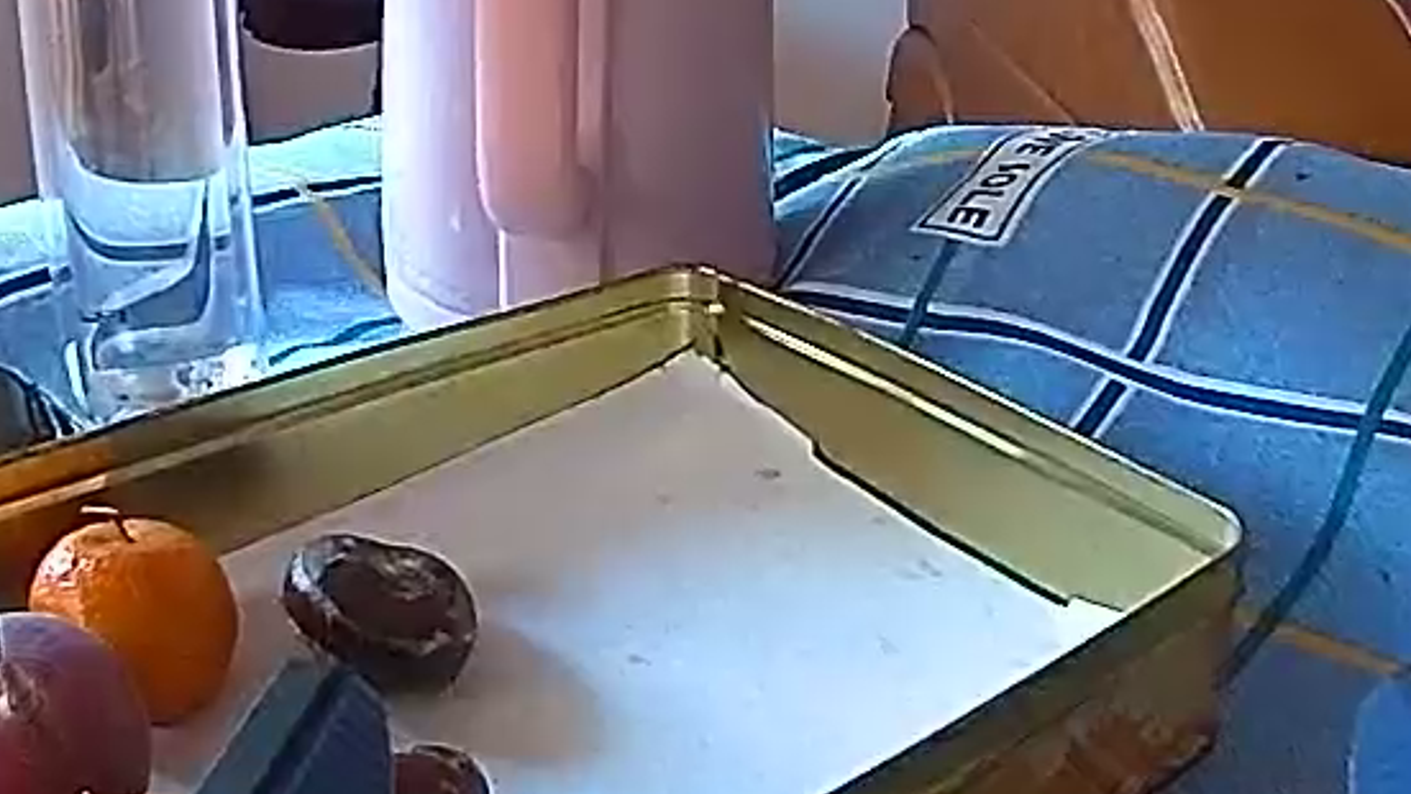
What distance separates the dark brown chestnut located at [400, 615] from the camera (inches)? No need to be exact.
12

